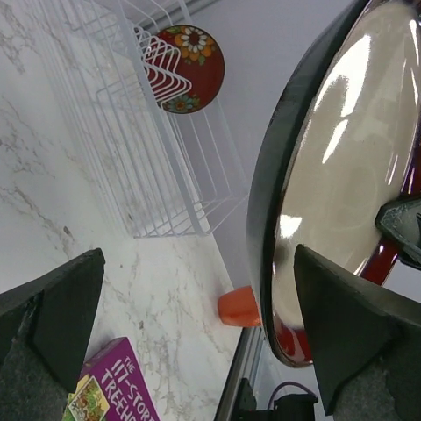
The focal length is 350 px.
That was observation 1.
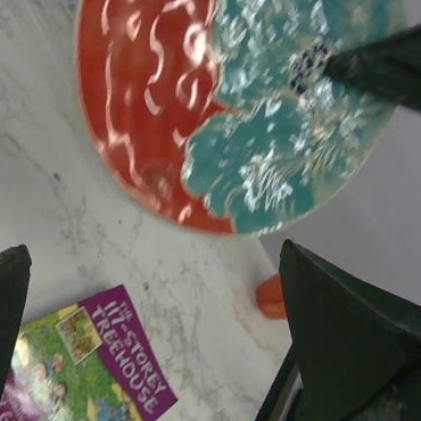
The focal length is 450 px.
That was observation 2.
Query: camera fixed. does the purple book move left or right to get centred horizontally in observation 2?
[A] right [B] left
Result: [A] right
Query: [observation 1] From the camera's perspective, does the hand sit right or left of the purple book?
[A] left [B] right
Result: [B] right
